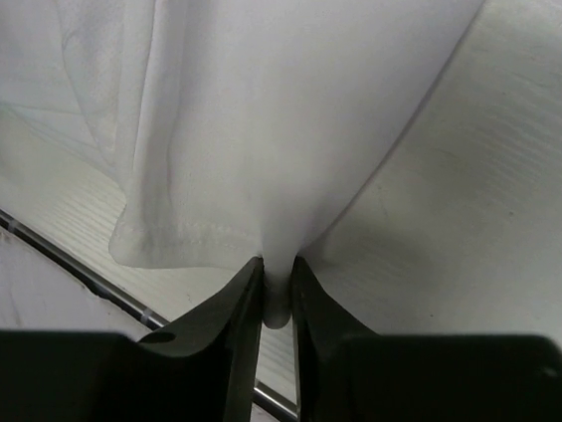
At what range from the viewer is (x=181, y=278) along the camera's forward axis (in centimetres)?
18.1

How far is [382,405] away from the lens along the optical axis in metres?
0.030

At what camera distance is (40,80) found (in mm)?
164

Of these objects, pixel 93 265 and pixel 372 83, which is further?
pixel 93 265

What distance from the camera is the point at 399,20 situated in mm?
98

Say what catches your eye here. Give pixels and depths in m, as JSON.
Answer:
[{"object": "white t-shirt", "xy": [255, 127], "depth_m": 0.128}]

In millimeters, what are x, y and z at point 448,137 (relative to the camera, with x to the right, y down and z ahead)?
(46, -20, 106)

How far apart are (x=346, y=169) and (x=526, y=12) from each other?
0.058 m

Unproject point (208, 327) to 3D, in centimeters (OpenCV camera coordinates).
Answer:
(-1.5, 2.4, 8.0)

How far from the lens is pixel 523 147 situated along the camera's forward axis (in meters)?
0.099

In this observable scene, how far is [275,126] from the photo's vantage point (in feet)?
0.410

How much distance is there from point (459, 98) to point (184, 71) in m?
0.083

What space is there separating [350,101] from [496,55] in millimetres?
38

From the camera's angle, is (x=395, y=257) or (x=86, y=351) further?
(x=395, y=257)

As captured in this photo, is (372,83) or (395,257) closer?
(372,83)

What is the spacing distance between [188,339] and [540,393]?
57 mm

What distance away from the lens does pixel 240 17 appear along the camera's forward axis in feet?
0.379

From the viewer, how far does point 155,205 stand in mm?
144
